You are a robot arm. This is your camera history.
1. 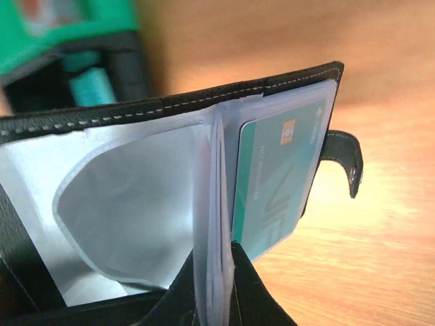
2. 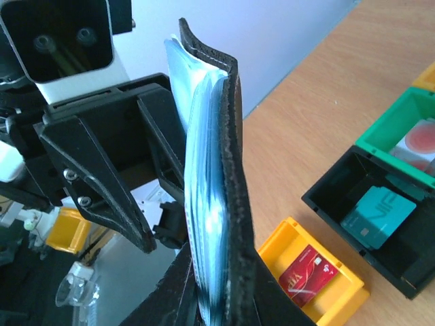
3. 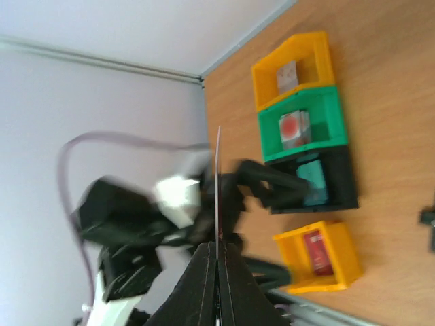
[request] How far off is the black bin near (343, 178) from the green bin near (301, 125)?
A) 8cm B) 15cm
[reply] B
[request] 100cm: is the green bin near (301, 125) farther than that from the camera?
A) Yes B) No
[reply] B
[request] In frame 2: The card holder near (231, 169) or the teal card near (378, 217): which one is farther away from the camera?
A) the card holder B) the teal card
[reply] B
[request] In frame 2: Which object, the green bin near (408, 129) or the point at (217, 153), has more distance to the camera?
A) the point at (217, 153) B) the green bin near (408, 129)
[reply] B
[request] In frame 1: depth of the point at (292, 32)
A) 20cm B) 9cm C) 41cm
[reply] A
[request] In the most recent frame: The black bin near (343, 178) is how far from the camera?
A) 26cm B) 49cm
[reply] B
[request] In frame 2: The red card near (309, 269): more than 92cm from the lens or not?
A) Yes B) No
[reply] B
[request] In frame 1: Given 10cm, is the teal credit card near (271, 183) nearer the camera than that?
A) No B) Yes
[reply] A
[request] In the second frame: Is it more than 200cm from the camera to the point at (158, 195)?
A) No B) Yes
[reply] A
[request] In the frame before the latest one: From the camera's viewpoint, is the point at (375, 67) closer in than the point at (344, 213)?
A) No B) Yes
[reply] A
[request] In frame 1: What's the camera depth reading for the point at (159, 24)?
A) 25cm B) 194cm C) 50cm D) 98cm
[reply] A
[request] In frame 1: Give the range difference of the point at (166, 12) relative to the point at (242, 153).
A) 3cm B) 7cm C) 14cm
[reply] C
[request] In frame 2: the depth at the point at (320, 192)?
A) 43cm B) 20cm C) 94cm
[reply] A
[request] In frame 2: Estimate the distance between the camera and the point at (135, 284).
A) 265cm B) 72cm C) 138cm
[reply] B
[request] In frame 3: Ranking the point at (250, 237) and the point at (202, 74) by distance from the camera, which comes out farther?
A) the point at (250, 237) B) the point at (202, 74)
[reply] B
